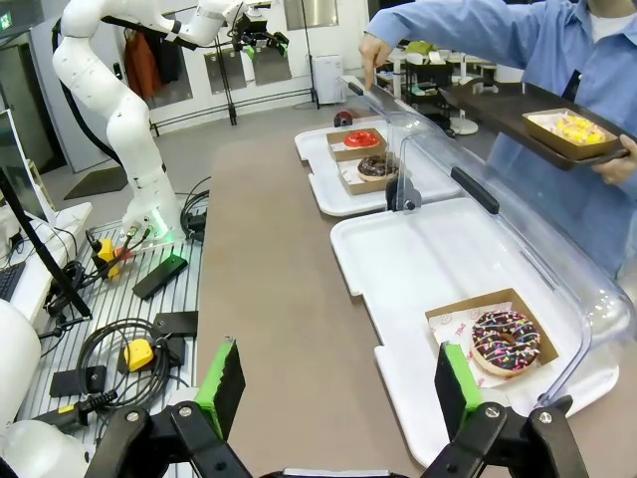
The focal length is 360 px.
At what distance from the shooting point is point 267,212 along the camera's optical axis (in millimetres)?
756

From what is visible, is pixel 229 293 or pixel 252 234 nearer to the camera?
pixel 229 293

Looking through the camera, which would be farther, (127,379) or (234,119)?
(234,119)

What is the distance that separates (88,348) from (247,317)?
0.425 metres

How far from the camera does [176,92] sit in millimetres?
3966

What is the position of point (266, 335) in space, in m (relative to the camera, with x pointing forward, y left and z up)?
(0.502, 0.076, -0.125)

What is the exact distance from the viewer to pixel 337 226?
2.088 ft

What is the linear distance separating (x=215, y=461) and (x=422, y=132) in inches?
22.38

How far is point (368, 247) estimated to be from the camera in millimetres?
616

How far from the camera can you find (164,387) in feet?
1.971

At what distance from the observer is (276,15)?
360.9 cm

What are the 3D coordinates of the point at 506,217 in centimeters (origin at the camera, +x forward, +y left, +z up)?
(33.2, -19.0, 3.1)

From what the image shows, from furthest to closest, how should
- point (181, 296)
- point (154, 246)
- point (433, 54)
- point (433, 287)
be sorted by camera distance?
point (433, 54) > point (154, 246) > point (181, 296) > point (433, 287)

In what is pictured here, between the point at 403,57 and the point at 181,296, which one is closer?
the point at 181,296

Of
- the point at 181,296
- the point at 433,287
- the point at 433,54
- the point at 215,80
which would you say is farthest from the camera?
the point at 215,80

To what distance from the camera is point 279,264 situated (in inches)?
24.46

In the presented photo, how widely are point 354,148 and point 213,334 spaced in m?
0.590

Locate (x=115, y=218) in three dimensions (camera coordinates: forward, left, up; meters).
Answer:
(2.678, 1.694, 0.243)

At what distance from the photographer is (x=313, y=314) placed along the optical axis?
52.4 centimetres

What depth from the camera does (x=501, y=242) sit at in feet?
1.917

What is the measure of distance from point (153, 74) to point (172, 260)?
375.6 centimetres

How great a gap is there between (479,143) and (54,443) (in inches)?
130.79

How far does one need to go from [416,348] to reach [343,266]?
173 millimetres
